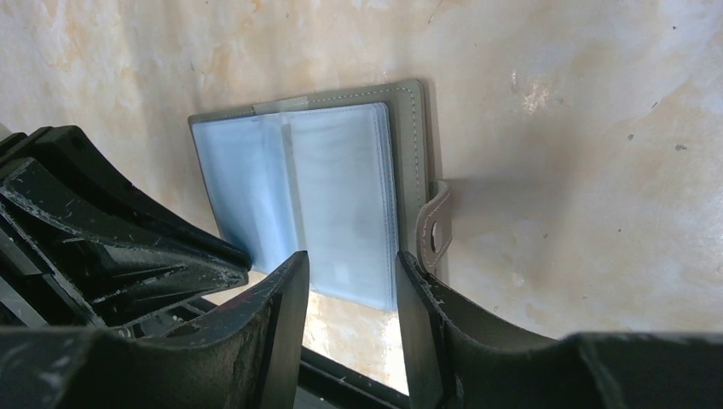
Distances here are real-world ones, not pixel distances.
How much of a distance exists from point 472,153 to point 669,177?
62mm

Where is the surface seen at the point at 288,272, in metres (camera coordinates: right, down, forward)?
(-0.023, 0.020, 0.114)

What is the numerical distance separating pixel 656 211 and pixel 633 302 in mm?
34

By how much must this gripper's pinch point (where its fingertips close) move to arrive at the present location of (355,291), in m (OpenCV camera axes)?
(0.001, 0.023, 0.039)

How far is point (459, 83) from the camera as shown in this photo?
140mm

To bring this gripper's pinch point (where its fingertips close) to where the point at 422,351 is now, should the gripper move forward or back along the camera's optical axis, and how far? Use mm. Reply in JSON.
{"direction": "back", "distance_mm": 61}

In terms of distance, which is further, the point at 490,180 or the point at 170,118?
the point at 170,118

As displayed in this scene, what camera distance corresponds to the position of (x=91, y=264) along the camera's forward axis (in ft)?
0.618

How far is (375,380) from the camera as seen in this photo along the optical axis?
212 millimetres

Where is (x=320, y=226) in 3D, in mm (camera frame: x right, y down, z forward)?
(-21, 10, 187)

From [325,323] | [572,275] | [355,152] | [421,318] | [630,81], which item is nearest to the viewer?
[421,318]

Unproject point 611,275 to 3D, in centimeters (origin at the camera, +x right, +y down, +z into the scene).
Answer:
(8.8, 2.4, 12.8)

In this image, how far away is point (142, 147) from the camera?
29.3cm

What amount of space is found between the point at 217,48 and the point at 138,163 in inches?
5.85

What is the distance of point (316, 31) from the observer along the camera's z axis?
170 millimetres

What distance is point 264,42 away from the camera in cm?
18.9

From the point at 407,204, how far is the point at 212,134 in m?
0.117

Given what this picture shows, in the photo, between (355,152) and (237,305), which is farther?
(355,152)

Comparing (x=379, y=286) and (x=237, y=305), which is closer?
(x=237, y=305)

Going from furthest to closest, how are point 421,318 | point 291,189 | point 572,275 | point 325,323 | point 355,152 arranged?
point 325,323 → point 291,189 → point 355,152 → point 572,275 → point 421,318

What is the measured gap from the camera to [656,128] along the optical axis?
110 mm

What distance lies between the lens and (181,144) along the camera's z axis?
25.9cm

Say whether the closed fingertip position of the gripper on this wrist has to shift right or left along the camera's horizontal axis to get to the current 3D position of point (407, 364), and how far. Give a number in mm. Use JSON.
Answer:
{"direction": "right", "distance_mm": 18}

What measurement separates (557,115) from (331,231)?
0.110 m

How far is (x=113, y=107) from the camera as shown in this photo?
0.991ft

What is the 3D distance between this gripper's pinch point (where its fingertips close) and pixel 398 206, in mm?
32

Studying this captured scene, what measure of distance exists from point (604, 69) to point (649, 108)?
0.018 metres
